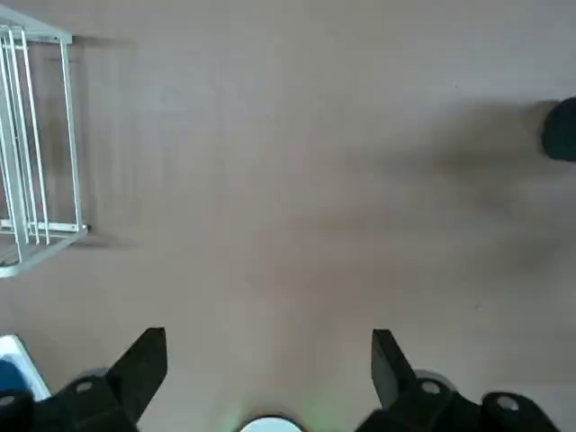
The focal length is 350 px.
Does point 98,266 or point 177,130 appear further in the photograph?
point 98,266

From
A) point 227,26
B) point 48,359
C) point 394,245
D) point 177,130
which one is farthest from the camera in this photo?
point 48,359

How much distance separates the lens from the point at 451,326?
65.9 cm

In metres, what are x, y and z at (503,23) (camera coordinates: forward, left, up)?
(0.522, -0.323, 0.297)

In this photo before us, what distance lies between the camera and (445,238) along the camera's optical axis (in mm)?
613

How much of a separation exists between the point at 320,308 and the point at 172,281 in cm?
27.6

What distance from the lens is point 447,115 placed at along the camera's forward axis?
0.56 meters

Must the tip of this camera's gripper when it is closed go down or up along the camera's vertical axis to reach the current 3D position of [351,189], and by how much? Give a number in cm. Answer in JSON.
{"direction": "up", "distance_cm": 10.4}

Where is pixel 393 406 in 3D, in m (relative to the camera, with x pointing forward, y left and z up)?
(0.088, -0.027, -0.047)

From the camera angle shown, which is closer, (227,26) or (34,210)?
(227,26)

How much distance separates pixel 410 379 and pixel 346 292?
21.51 inches

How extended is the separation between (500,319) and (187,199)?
61.9 centimetres

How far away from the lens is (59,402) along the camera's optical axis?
0.09 meters

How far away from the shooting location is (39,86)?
1.770 feet

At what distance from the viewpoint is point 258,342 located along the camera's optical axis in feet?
2.18

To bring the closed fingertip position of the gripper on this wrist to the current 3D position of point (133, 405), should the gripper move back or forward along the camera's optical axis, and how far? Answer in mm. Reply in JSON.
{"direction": "back", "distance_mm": 43}

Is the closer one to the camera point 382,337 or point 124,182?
point 382,337

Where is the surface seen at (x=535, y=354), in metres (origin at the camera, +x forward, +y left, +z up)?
(0.677, -0.482, -0.261)

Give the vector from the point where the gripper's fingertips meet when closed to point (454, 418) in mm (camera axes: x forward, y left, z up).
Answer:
(-66, -51, -1)

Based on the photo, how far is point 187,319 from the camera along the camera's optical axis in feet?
2.14

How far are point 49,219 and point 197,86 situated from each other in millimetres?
344

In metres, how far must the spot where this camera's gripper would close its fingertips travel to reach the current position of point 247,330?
0.53

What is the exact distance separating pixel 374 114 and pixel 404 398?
0.52 metres

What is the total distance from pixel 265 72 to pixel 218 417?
66.6 cm

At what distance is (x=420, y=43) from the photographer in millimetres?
529

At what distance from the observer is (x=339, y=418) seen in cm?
71.5

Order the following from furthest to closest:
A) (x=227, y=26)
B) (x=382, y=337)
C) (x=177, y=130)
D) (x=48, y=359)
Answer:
(x=48, y=359) → (x=177, y=130) → (x=227, y=26) → (x=382, y=337)
